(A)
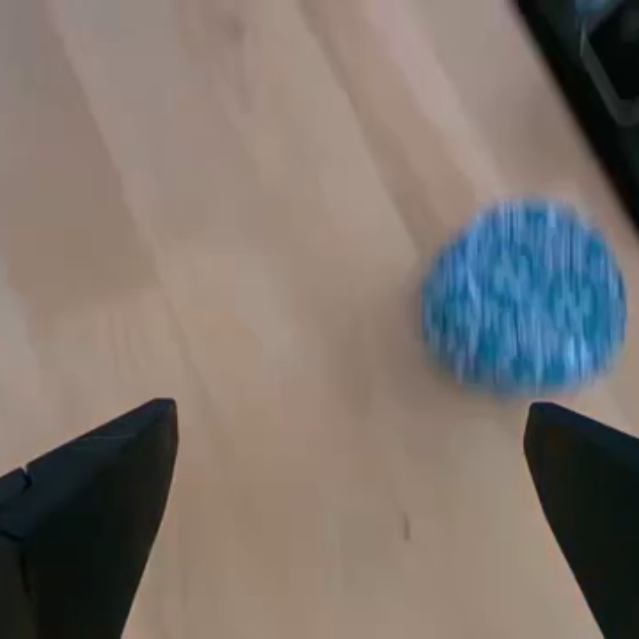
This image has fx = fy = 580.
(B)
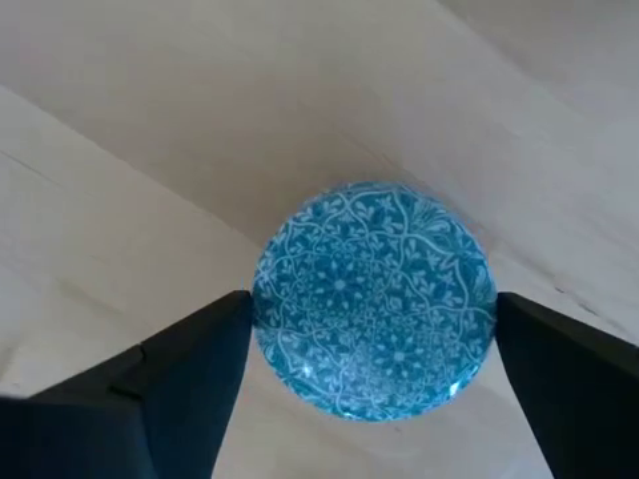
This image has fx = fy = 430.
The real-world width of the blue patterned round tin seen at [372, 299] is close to 2.4 in.
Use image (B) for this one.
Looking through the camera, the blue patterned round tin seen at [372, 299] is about 4.1 in away.
